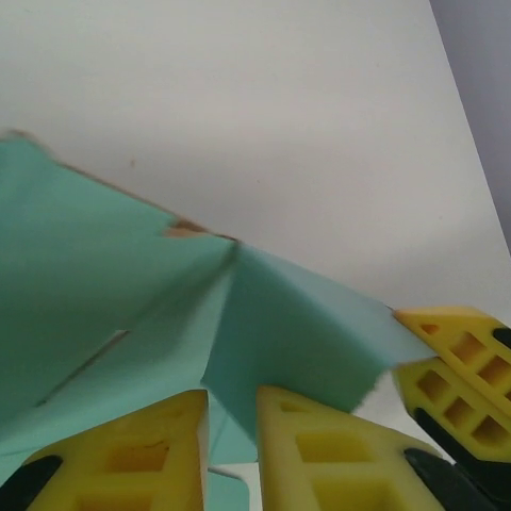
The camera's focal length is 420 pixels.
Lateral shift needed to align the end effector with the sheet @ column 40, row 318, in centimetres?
9.4 centimeters left

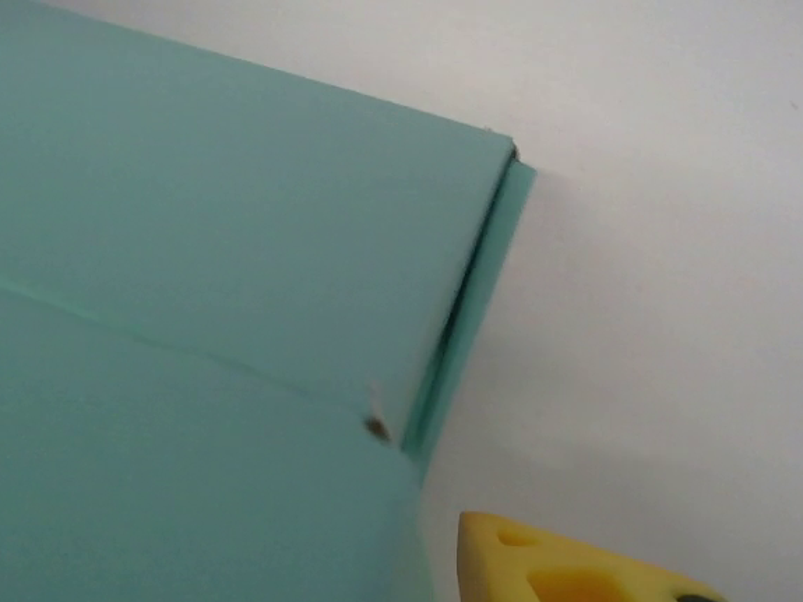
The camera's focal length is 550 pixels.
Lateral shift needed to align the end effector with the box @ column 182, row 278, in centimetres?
5.0 centimeters left

